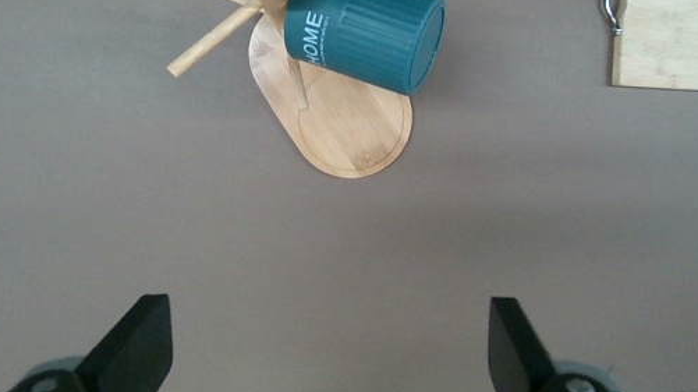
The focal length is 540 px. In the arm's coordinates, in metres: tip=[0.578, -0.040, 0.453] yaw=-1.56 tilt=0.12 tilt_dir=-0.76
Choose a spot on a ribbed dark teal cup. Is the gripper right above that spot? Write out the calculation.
Ribbed dark teal cup: at (361, 24)
Where the gripper would land: (323, 177)
Gap right in the image ≈ 0.026 m
Gap up in the image ≈ 0.129 m
Image right, in the arm's axes = (cos(yaw), sin(yaw)) = (cos(-1.56), sin(-1.56)) = (0.011, -1.000)
Image up, in the arm's axes = (-sin(yaw), cos(yaw)) = (1.000, 0.011)
Move = gap right × image right + gap up × image up = 0.026 × (0.011, -1.000) + 0.129 × (1.000, 0.011) = (0.129, -0.025) m
Target = tip + move = (0.578, -0.040) + (0.129, -0.025) = (0.707, -0.065) m
Length of the move = √(0.129² + (-0.025)²) = 0.131 m
Lined up (within 0.02 m)? 0.131 ≥ 0.02, so no
